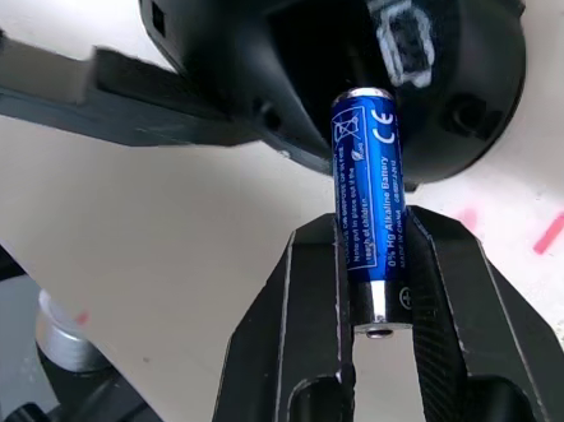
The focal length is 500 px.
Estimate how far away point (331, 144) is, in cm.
10.9
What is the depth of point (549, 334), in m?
0.065
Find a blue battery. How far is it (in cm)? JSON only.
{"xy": [368, 191], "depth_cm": 9.4}
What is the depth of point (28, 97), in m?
0.101
